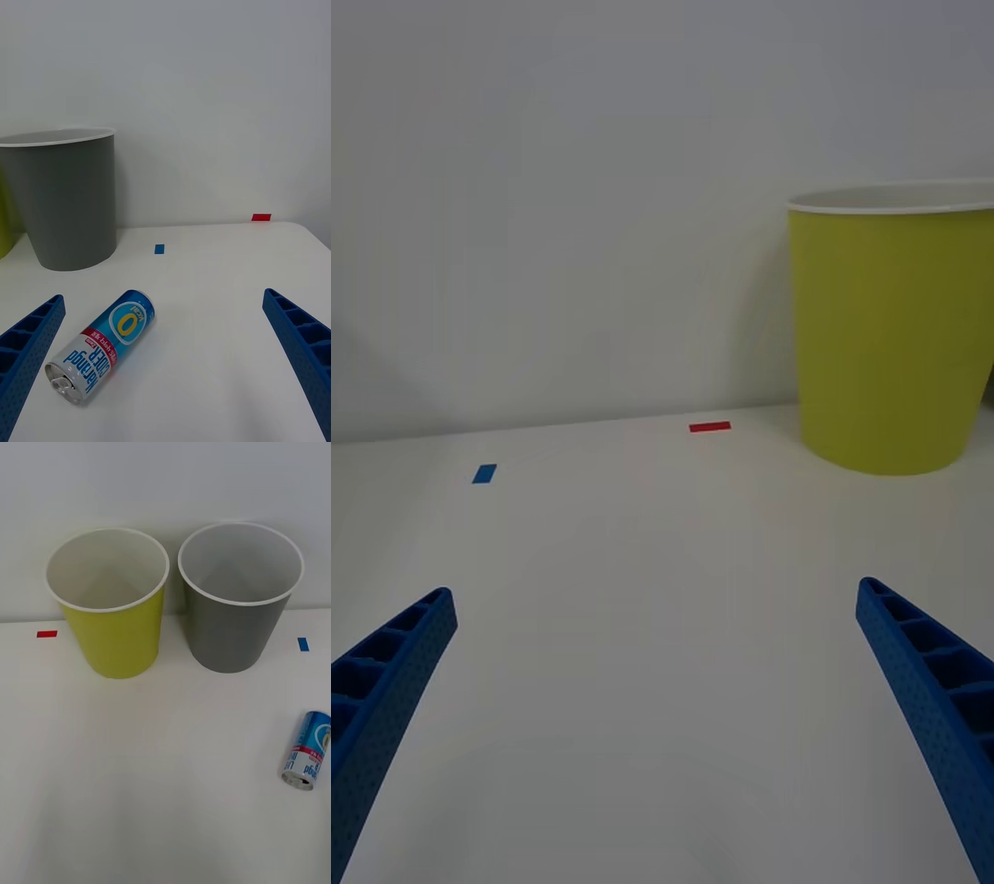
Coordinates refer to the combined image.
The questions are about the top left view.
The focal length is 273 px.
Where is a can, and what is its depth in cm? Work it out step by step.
Position in the image: (103, 348)
Opposite edges: (85, 328), (119, 362)
Size in pixels = √((119 - 85)² + (362 - 328)²) = 48 px
True size ≈ 5.5 cm
Distance = focal length × true size / size in pixels = 273 × 5.5 / 48 = 31.3 cm
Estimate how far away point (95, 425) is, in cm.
25.8
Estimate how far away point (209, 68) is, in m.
0.512
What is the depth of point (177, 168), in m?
0.594
